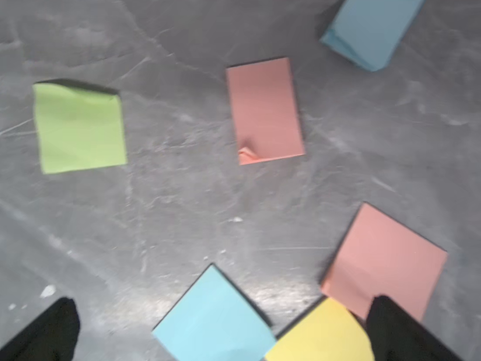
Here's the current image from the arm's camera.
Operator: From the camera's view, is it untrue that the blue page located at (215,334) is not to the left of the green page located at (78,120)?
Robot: No
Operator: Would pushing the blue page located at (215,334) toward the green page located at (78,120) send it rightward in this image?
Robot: No
